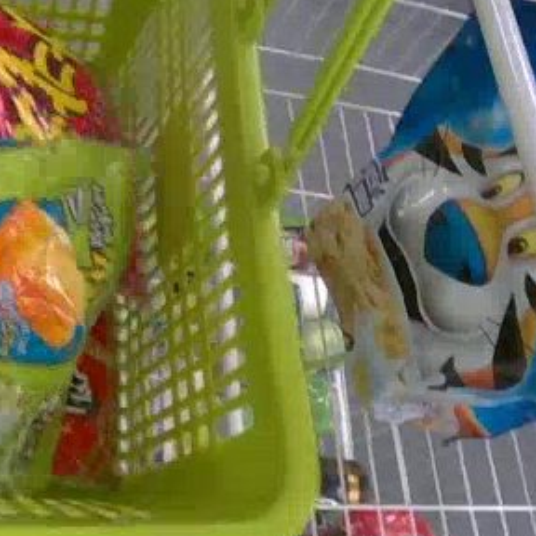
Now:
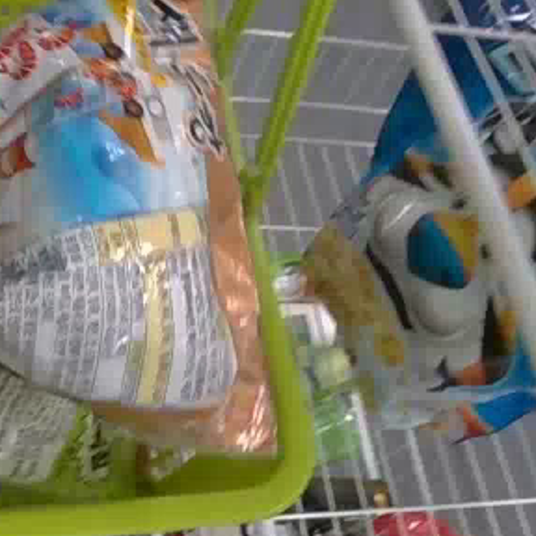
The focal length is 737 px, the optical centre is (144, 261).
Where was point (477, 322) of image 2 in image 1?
[493, 324]
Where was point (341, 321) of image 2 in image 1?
[340, 300]
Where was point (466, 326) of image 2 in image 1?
[480, 327]
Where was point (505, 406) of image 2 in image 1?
[507, 412]
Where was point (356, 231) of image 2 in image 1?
[371, 209]
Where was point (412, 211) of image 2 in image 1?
[436, 195]
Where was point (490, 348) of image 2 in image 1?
[504, 354]
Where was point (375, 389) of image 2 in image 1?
[369, 378]
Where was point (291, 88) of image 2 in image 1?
[347, 47]
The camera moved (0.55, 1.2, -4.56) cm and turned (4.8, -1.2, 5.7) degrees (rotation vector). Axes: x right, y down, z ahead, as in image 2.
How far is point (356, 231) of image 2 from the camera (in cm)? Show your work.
Match in image 1: (371, 209)
Lens distortion: small
With the camera's turn undone = (371, 209) rotated by (-4.8, 1.2, -5.7) degrees = (384, 247)
Shift in x = 384 − 356 = 28 px
Pixels from centre = 384 − 144 = 240 px
Depth = (focal length × move right − pixels from centre × move ahead) ÷ shift = (737 × 0.55 − 240 × (-4.56)) ÷ 28 = (405.35 − (-1094.4)) ÷ 28 = 1499.75 ÷ 28 = 53.6 cm
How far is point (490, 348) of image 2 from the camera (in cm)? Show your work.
Match in image 1: (504, 354)
Lens distortion: small
With the camera's turn undone = (504, 354) rotated by (-4.8, 1.2, -5.7) degrees = (539, 381)
Shift in x = 539 − 490 = 49 px
Pixels from centre = 539 − 144 = 395 px
Depth = (focal length × move right − pixels from centre × move ahead) ÷ shift = (737 × 0.55 − 395 × (-4.56)) ÷ 49 = (405.35 − (-1801.2)) ÷ 49 = 2206.55 ÷ 49 = 45.0 cm
